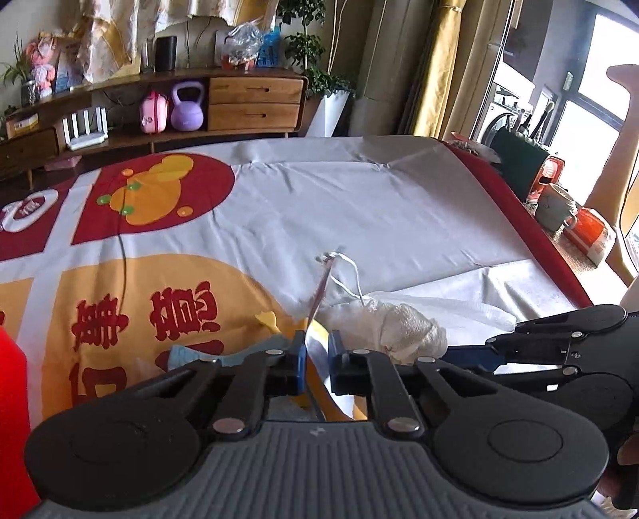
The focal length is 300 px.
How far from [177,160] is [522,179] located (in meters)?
0.664

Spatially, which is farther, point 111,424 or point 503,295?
point 503,295

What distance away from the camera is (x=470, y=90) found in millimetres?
1377

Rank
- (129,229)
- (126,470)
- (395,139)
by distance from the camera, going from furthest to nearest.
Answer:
(395,139) > (129,229) > (126,470)

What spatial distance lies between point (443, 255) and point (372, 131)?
1.620m

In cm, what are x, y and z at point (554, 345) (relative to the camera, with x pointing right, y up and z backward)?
(14.5, -4.8, -13.5)

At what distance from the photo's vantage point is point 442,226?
398 mm

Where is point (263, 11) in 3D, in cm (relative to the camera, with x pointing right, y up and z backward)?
(-28.8, 137.8, -115.9)

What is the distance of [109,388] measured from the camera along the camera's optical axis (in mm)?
158

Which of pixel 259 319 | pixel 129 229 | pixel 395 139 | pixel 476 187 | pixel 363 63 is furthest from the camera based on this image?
pixel 363 63

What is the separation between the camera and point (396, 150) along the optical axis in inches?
21.09

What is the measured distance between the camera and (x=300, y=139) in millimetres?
538

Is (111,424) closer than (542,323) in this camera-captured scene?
Yes

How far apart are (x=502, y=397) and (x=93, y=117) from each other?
1864mm

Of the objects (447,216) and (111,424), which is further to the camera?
(447,216)

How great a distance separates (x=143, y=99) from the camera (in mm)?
1176

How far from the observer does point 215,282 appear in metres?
0.254

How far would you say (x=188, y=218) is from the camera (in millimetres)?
314

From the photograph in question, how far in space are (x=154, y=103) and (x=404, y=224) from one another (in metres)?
1.438

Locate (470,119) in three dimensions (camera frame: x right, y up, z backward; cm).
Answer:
(92.4, 88.4, -147.0)

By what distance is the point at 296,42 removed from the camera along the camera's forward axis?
1374 millimetres

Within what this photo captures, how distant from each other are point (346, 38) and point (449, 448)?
1958 mm

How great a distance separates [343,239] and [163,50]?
1647 mm
